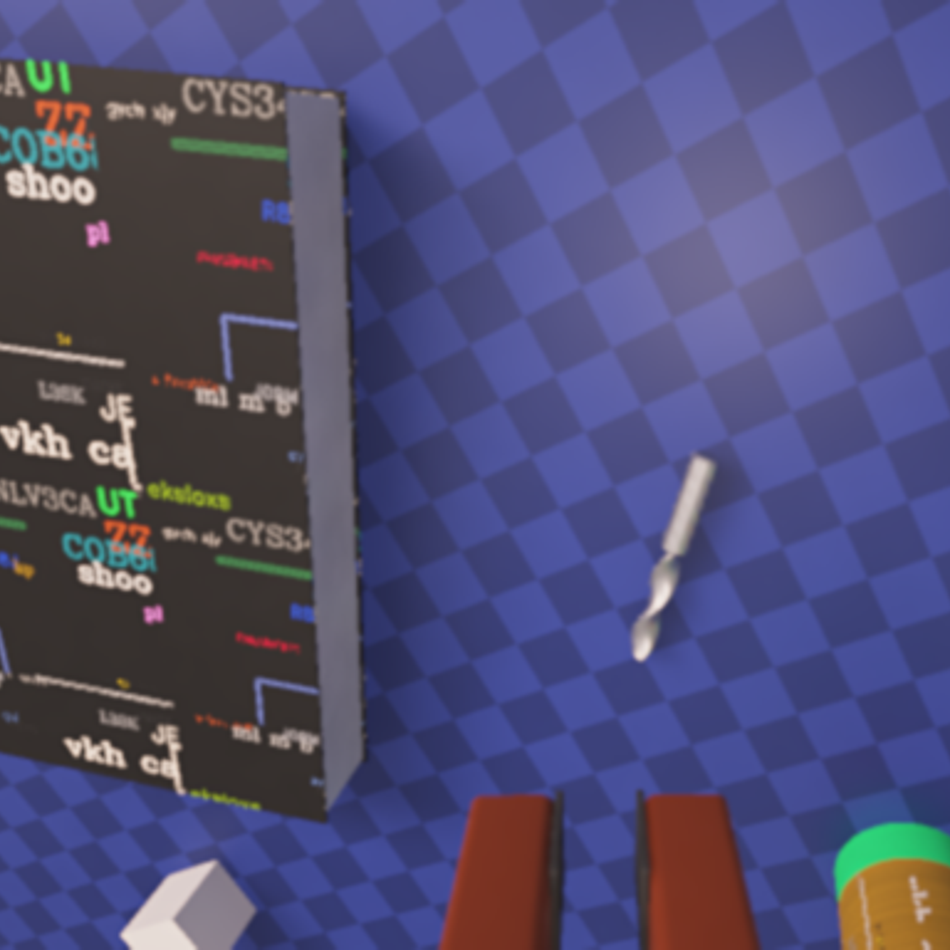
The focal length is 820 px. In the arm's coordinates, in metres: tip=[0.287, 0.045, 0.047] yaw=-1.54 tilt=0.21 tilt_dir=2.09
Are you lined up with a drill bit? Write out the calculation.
Drill bit: pixel (676, 545)
Spot straight below the gripper: (671, 531)
Offset right in the picture ≈ 0.002 m
Offset up in the picture ≈ -0.004 m
Picture right, in the arm's axes = (cos(yaw), sin(yaw)) = (cos(-1.54), sin(-1.54)) = (0.031, -1.000)
Picture up, in the arm's axes = (-sin(yaw), cos(yaw)) = (1.000, 0.031)
Move = offset right × picture right + offset up × picture up = 0.002 × (0.031, -1.000) + (-0.004) × (1.000, 0.031) = (-0.004, -0.002) m
Goal = tip + move = (0.287, 0.045) + (-0.004, -0.002) = (0.283, 0.043) m
Length of the move = √((-0.004)² + (-0.002)²) = 0.004 m
Lined up (within 0.02 m)? 0.004 < 0.02, so yes
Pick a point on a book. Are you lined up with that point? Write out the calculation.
Book: pixel (162, 431)
Spot straight below the gripper: (671, 531)
Offset right in the picture ≈ -0.147 m
Offset up in the picture ≈ 0.032 m
Picture right, in the arm's axes = (cos(yaw), sin(yaw)) = (cos(-1.54), sin(-1.54)) = (0.031, -1.000)
Picture up, in the arm's axes = (-sin(yaw), cos(yaw)) = (1.000, 0.031)
Move = offset right × picture right + offset up × picture up = -0.147 × (0.031, -1.000) + 0.032 × (1.000, 0.031) = (0.027, 0.148) m
Goal = tip + move = (0.287, 0.045) + (0.027, 0.148) = (0.314, 0.193) m
Length of the move = √(0.027² + 0.148²) = 0.150 m
Lined up (within 0.02 m)? 0.150 ≥ 0.02, so no
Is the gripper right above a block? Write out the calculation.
Block: pixel (191, 914)
Spot straight below the gripper: (671, 531)
Offset right in the picture ≈ -0.190 m
Offset up in the picture ≈ -0.180 m
Picture right, in the arm's axes = (cos(yaw), sin(yaw)) = (cos(-1.54), sin(-1.54)) = (0.031, -1.000)
Picture up, in the arm's axes = (-sin(yaw), cos(yaw)) = (1.000, 0.031)
Move = offset right × picture right + offset up × picture up = -0.190 × (0.031, -1.000) + (-0.180) × (1.000, 0.031) = (-0.186, 0.184) m
Goal = tip + move = (0.287, 0.045) + (-0.186, 0.184) = (0.101, 0.229) m
Length of the move = √((-0.186)² + 0.184²) = 0.262 m
Lined up (within 0.02 m)? 0.262 ≥ 0.02, so no
